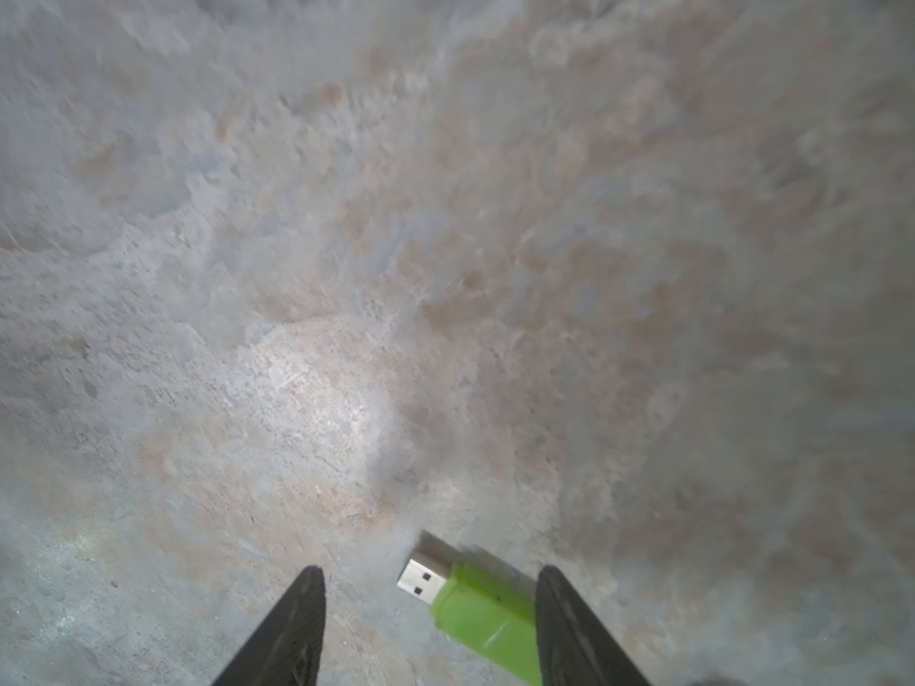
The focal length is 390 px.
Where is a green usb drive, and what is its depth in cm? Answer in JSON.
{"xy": [484, 613], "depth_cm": 10.8}
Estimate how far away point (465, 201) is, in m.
0.09
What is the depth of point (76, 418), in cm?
13.4
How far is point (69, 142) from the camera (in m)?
0.10
